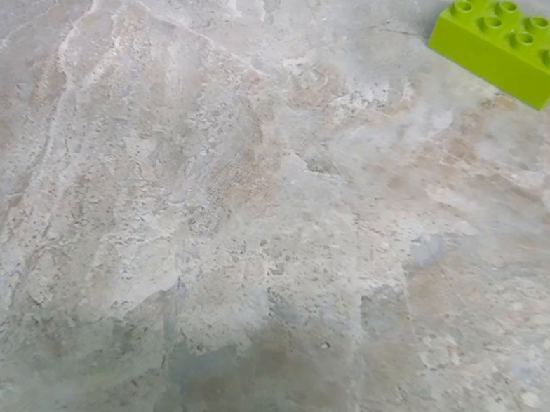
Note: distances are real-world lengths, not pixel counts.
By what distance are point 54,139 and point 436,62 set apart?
0.655 ft

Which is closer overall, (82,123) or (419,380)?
(419,380)

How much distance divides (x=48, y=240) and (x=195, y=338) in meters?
0.07

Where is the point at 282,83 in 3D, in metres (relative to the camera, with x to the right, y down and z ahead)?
(0.003, -0.059, 0.242)

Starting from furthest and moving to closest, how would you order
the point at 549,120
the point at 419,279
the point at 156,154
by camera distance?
the point at 549,120 > the point at 156,154 > the point at 419,279

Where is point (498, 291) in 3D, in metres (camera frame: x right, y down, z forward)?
(0.085, 0.031, 0.192)

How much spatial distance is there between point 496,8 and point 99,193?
0.22 meters

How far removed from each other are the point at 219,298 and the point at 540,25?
0.20 meters

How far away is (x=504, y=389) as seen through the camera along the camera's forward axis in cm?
17.3

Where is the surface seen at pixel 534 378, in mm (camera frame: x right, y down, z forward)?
(90, 56, 176)

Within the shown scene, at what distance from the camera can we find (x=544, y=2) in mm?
291

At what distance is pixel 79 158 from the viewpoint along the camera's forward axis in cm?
20.9

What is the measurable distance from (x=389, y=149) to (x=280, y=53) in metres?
0.08

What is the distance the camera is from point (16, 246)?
7.28 inches

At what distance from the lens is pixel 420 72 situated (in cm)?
25.3

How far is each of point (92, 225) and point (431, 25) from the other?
0.693ft

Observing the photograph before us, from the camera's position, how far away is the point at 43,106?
224 millimetres

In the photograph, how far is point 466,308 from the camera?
0.614 ft

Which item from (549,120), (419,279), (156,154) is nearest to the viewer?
(419,279)

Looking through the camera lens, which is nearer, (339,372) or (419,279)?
(339,372)

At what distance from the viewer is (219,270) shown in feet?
0.61

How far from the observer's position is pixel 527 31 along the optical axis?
24.1cm

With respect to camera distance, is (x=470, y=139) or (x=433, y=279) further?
(x=470, y=139)
